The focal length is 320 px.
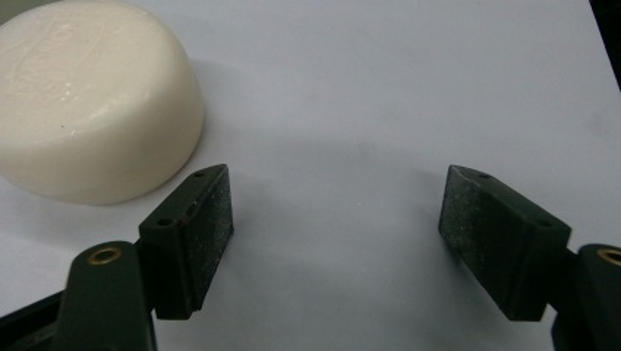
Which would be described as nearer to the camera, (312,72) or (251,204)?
(251,204)

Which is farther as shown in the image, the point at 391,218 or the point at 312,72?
the point at 312,72

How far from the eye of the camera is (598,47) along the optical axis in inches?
5.76

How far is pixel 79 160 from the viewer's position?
0.081m

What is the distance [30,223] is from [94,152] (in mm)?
50

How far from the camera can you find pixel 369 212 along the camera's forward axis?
0.356 feet

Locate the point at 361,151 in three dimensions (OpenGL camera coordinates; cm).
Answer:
(1.9, 0.9, -12.0)

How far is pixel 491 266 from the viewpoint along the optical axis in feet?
0.235

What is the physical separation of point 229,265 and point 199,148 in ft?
0.152

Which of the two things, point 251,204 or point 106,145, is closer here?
point 106,145

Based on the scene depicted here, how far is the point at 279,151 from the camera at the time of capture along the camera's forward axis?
12.0 cm

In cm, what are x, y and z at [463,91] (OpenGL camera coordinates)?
(6.5, 3.5, -13.4)

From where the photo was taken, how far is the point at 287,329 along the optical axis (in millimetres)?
91

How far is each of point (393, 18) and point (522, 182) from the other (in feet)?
0.317

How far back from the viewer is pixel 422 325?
92mm

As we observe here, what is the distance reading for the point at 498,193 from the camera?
0.072m

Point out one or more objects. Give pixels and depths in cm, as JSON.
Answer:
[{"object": "soap bar", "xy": [88, 94], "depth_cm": 8.4}]
